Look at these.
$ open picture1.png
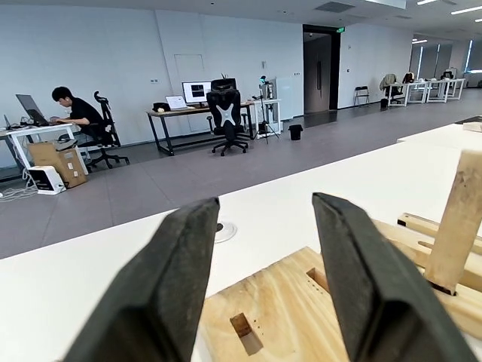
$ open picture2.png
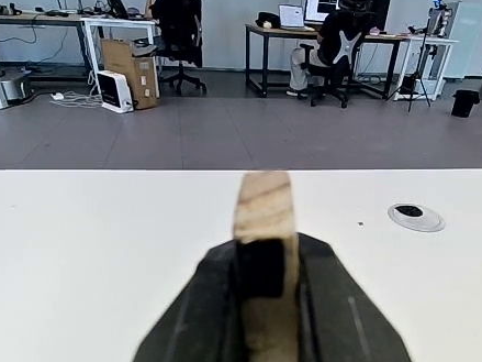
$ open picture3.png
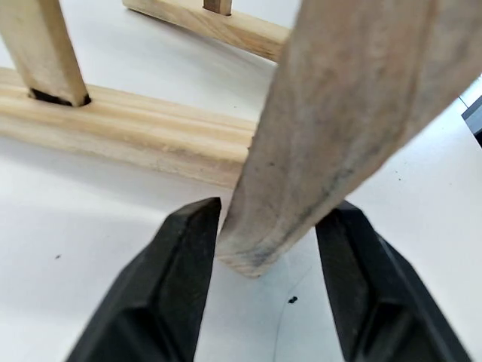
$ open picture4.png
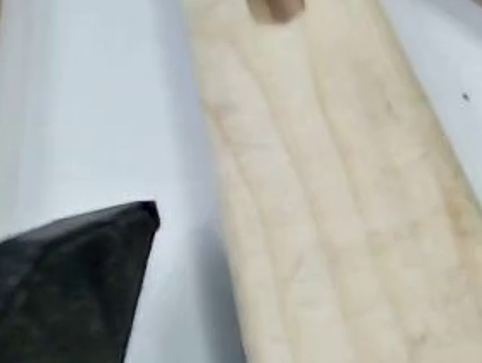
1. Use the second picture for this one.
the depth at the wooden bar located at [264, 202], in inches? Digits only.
3
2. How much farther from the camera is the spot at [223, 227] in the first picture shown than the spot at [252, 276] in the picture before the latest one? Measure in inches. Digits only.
11
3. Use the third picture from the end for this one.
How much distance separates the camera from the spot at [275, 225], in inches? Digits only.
3
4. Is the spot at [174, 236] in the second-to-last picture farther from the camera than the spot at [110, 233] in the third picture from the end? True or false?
false
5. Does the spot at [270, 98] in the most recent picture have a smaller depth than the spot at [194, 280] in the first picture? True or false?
false
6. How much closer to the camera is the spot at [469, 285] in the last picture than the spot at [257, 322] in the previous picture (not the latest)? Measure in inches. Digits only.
1
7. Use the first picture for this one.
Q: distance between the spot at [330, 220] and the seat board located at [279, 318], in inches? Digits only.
6
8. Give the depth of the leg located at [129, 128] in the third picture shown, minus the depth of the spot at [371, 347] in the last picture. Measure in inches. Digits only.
1
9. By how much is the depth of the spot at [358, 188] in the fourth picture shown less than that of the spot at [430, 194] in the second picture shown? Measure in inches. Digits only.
14
